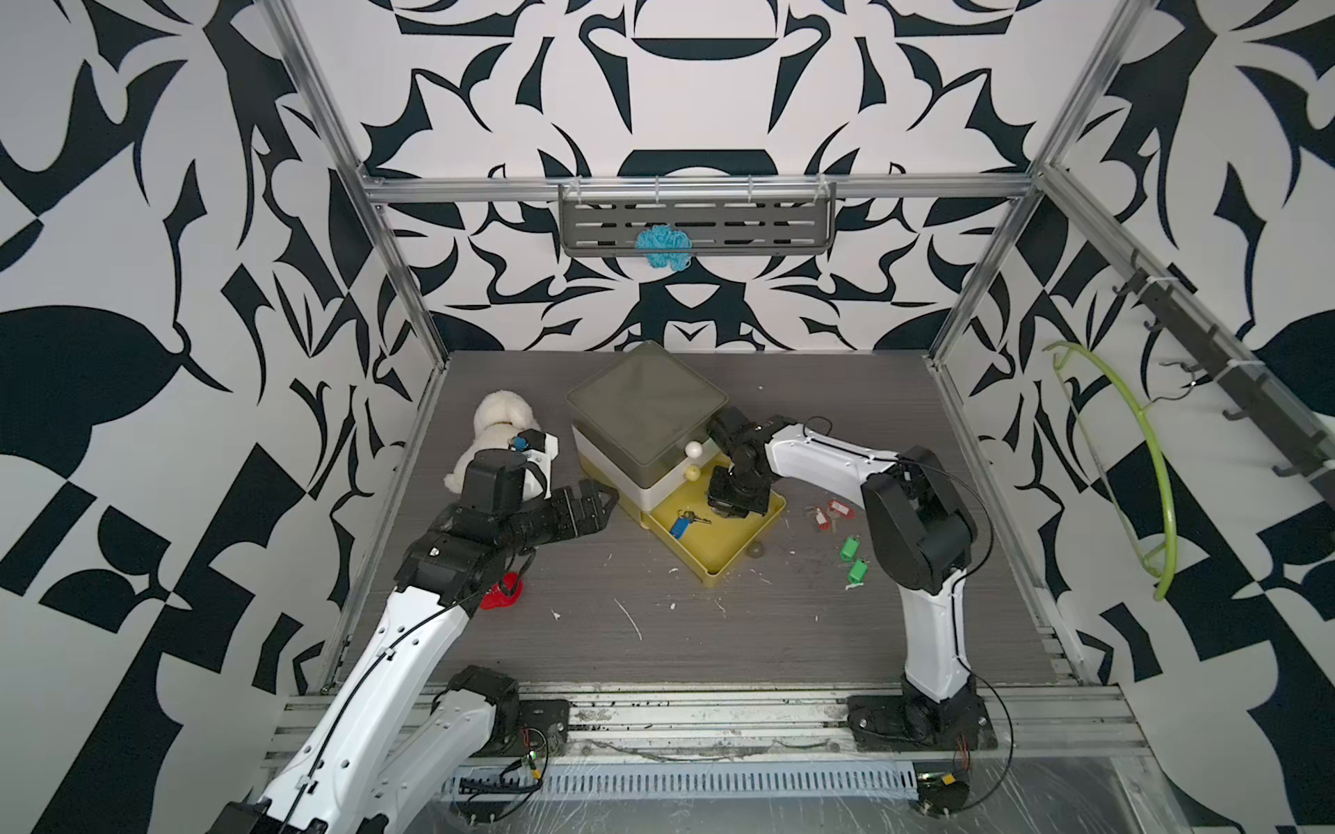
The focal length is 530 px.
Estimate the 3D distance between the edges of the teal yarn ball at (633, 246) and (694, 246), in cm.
10.7
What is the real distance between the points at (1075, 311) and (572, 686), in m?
1.009
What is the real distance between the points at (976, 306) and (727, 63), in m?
0.730
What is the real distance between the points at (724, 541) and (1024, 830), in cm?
53.5
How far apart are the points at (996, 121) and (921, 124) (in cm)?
12.4
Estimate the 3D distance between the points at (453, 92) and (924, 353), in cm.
111.1
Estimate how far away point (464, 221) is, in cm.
101.1
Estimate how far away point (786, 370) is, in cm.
126.8
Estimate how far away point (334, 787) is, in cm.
39.0
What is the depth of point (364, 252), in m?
0.989
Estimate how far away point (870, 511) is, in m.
0.553
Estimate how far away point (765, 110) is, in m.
0.862
